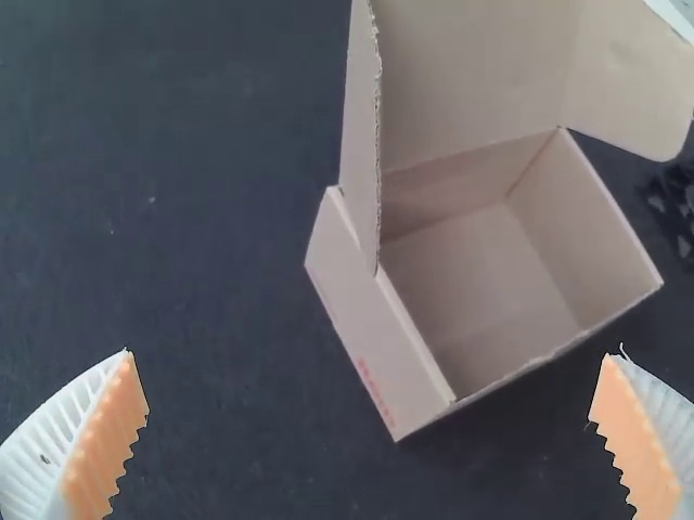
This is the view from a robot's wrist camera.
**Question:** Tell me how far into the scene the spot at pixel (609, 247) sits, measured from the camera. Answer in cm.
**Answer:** approximately 36.7 centimeters

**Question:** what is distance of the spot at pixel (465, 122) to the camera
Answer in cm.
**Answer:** approximately 33.0 centimeters

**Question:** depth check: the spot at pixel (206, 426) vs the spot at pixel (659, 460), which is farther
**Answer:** the spot at pixel (206, 426)

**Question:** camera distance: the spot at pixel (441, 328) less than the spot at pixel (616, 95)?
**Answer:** no

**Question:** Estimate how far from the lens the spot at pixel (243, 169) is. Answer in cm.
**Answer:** approximately 40.6 centimeters

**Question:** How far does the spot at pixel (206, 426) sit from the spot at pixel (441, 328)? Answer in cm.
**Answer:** approximately 16.3 centimeters

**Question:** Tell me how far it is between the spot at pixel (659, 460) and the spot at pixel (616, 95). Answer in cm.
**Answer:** approximately 30.3 centimeters

